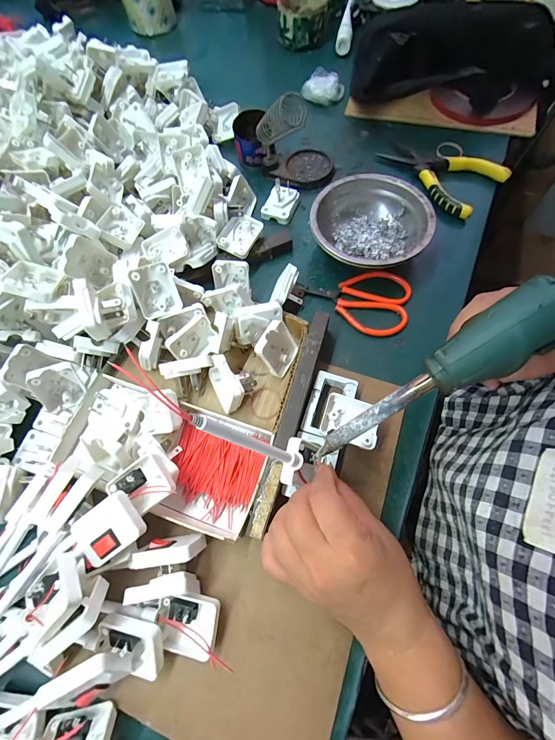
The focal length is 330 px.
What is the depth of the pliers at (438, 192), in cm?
42.1
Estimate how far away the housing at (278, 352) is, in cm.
31.6
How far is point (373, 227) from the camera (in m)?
0.35
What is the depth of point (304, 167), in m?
0.44
